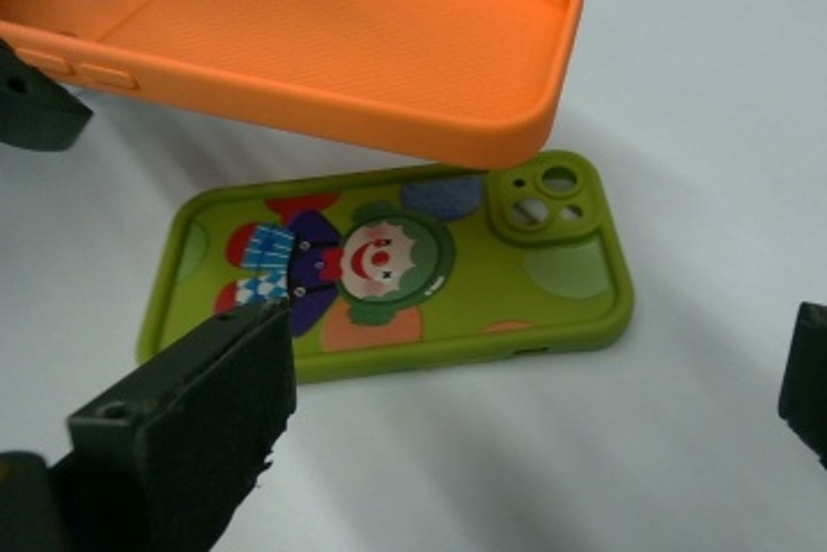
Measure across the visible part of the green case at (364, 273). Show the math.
True span ≈ 15.0 cm
Endpoints: (153, 298), (618, 244)
Span in pixels = √((618 - 153)² + (298 - 244)²) = 468 px
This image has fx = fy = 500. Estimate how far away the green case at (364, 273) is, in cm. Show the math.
Depth = focal length · true span / span in pixels = 500 · 15.0 / 468 = 16.0 cm
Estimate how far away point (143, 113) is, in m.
0.228
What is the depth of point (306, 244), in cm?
16.9
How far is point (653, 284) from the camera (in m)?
0.167
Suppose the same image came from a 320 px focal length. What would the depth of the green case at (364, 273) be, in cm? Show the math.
Depth = focal length · true span / span in pixels = 320 · 15.0 / 468 = 10.3 cm
